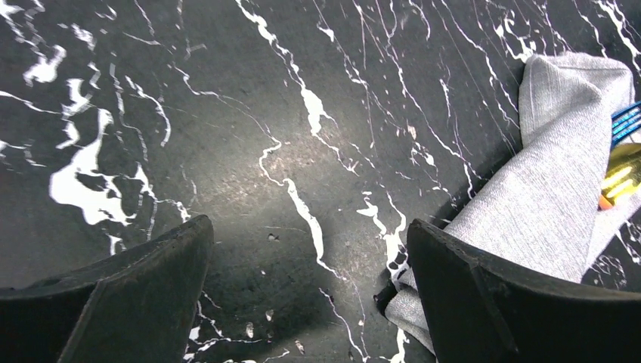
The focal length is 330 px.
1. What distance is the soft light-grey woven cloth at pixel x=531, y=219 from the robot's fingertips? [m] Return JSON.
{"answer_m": 0.149}
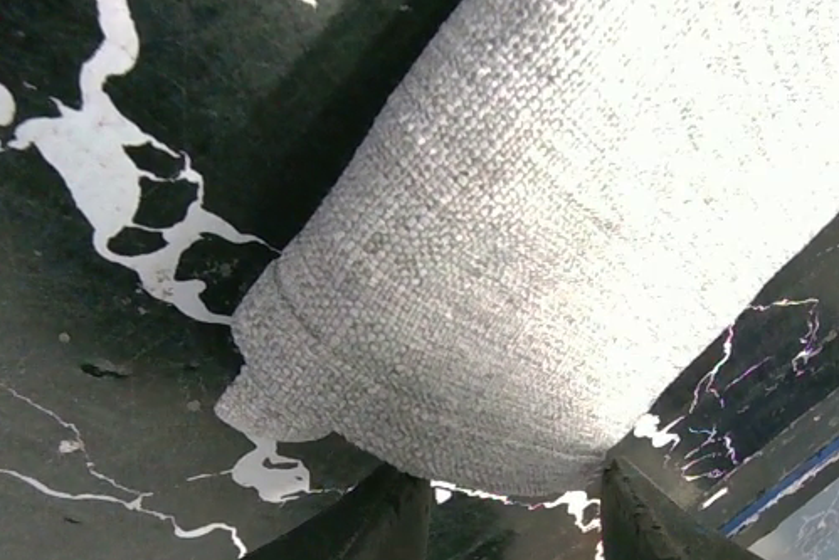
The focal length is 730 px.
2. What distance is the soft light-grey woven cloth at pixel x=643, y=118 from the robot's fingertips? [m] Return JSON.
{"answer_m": 0.080}
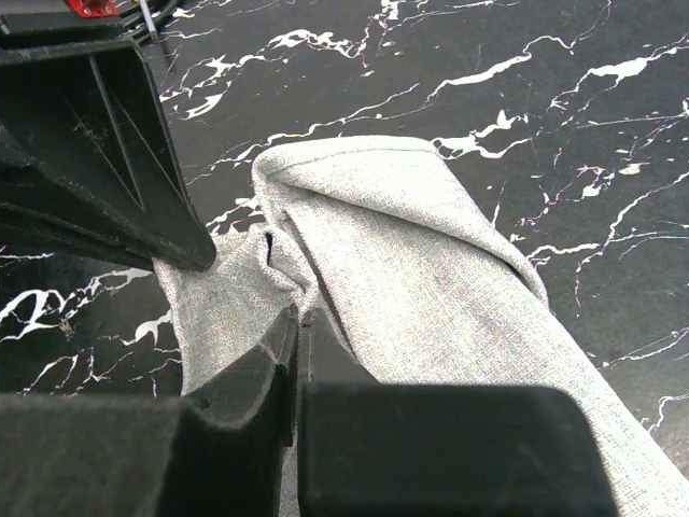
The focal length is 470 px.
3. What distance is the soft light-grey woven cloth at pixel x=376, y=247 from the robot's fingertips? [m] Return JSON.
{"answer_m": 0.057}
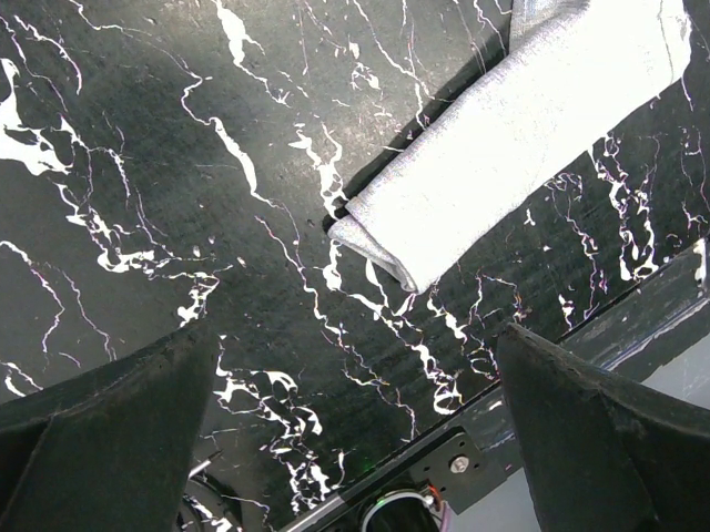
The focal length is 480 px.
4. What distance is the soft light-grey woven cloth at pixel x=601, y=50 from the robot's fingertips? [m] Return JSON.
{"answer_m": 0.274}
